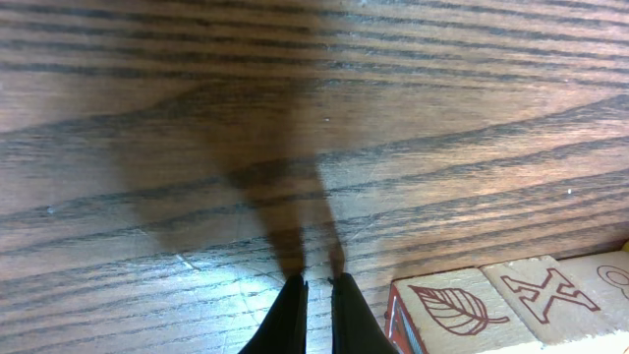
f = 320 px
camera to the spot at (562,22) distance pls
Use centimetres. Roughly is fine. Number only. 7
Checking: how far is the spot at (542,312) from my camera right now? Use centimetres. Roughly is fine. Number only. 9
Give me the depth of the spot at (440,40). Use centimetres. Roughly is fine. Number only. 7
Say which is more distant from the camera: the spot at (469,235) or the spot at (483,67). spot at (469,235)
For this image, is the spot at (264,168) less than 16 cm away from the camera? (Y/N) Y.
